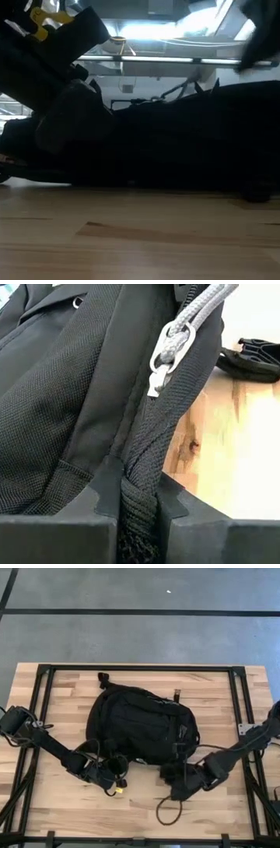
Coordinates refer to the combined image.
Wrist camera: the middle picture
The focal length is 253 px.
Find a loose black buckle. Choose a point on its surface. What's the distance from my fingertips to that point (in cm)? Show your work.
Where the fingertips would meet: pixel (127, 470), depth ≈ 11.0 cm
Loose black buckle: pixel (258, 358), depth ≈ 18.1 cm
Ahead = object depth - fingertip depth = 18.1 - 11.0 = 7.1 cm
Right of the fingertips ≈ 10.1 cm
Down from the fingertips ≈ -6.8 cm
Straight-line distance = √(ahead² + right² + down²) = √(7.1² + 10.1² + (-6.8)²) = 14.1 cm
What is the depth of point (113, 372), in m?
0.13
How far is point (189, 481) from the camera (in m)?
0.16
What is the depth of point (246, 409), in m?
0.18
